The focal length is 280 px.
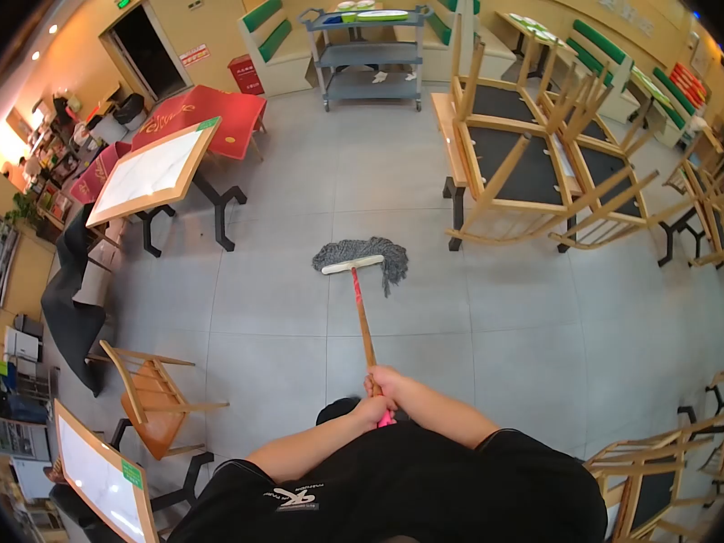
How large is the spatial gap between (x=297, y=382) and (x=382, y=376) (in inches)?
37.01

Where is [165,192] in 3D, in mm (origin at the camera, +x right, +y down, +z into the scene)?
(-932, -386, 1037)

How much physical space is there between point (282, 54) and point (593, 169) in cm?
245.6

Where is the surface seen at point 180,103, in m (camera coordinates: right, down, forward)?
(-1.326, -1.244, 1.421)

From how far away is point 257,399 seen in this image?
1284 millimetres

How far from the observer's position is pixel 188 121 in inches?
55.92

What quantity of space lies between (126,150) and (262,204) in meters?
1.37

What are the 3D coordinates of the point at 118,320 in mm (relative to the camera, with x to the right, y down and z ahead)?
(-1944, 357, 1537)

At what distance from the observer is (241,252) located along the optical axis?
1.65 metres

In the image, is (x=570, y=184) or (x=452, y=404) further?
(x=570, y=184)

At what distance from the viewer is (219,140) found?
58.17 inches

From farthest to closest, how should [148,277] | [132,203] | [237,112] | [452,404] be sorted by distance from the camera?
[148,277] → [237,112] → [132,203] → [452,404]

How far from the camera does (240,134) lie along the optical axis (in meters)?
1.52

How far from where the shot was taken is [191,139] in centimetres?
116.7

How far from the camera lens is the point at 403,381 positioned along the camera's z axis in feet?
1.71

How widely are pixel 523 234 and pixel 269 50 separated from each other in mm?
2462

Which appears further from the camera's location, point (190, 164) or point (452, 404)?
point (190, 164)

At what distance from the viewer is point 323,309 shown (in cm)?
150.5

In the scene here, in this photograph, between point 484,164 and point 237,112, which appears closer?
point 484,164

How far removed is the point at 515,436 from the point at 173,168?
223.8 cm

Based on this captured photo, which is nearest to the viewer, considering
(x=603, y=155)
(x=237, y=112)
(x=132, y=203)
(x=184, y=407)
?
(x=603, y=155)

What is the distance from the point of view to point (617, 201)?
0.64 m

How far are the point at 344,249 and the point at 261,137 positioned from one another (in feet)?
4.27
